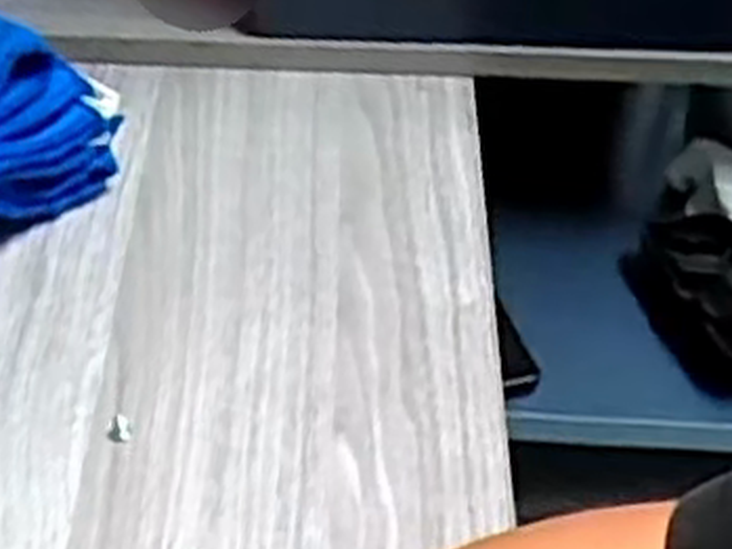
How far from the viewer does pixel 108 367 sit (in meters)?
0.48

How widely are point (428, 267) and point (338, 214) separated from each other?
51 millimetres

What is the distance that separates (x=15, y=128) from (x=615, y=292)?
1.032 ft

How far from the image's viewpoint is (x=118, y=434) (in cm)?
46.2

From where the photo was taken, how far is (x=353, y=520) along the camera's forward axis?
439mm

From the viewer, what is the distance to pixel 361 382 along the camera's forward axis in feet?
1.61

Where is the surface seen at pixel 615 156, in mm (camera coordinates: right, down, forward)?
(132, -62, 704)

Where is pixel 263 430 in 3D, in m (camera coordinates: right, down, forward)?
(-0.037, 0.056, 0.468)

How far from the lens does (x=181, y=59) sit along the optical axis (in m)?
0.64

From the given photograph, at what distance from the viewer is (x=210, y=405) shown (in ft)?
1.55

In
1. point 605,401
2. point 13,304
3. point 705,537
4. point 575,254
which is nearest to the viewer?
point 705,537

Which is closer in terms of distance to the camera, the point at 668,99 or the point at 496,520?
the point at 496,520

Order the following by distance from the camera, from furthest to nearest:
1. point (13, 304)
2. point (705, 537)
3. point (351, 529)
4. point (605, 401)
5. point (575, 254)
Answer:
point (575, 254), point (605, 401), point (13, 304), point (351, 529), point (705, 537)

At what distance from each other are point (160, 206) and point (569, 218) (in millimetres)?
271

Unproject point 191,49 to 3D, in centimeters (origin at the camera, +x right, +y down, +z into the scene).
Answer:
(-8.3, -10.8, 63.4)

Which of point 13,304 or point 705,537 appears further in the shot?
point 13,304

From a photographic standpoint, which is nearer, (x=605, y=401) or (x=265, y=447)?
(x=265, y=447)

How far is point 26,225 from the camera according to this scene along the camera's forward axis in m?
0.54

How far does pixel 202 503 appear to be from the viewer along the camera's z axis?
439mm

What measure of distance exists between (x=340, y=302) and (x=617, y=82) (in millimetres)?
215

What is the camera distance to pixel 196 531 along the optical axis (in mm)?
431

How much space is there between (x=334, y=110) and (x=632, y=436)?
0.681 ft

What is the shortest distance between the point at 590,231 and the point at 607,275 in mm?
48
